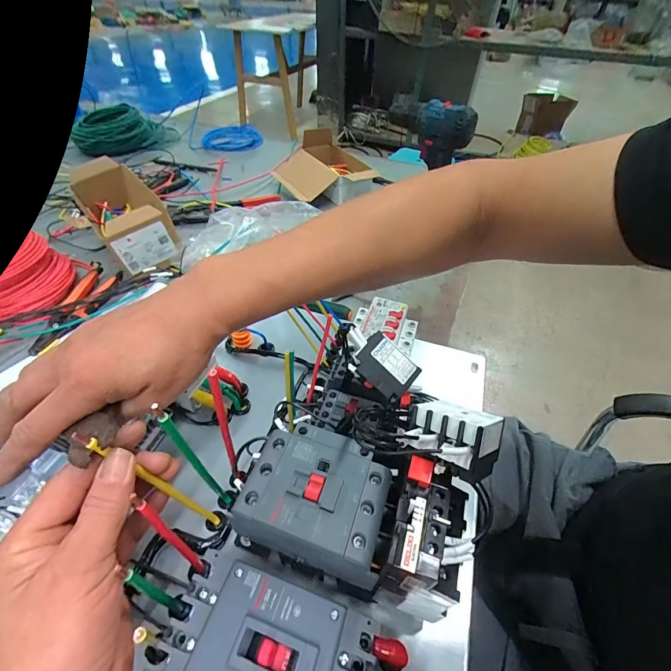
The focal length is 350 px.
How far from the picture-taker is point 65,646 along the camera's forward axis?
0.541 ft

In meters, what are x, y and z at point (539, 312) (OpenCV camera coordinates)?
(0.811, -0.093, 1.399)

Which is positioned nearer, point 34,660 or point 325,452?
point 34,660

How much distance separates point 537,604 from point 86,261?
0.78 metres

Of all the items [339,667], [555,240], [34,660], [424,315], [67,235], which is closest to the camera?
[34,660]

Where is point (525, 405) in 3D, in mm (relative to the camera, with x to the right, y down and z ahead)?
(639, 234, 1183)

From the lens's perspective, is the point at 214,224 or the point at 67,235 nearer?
the point at 214,224

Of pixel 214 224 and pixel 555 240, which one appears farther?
pixel 214 224

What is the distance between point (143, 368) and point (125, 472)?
2.57 inches

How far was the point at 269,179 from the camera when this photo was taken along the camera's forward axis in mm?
840

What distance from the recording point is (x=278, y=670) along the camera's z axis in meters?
0.21

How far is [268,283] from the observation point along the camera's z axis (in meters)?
0.26

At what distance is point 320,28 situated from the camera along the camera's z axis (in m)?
2.19

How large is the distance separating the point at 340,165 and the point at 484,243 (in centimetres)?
65.3

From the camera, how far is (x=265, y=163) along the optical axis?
0.97 metres

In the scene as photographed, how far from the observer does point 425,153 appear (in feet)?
2.09

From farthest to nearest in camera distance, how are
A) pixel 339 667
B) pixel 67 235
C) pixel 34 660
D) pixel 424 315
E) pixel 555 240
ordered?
pixel 67 235 > pixel 424 315 > pixel 555 240 > pixel 339 667 > pixel 34 660

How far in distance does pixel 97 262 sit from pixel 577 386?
143.6cm

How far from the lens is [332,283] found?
11.06 inches

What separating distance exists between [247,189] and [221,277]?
2.166 feet

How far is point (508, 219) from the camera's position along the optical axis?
276mm

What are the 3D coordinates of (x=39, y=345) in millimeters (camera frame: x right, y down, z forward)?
(-405, 14, 480)
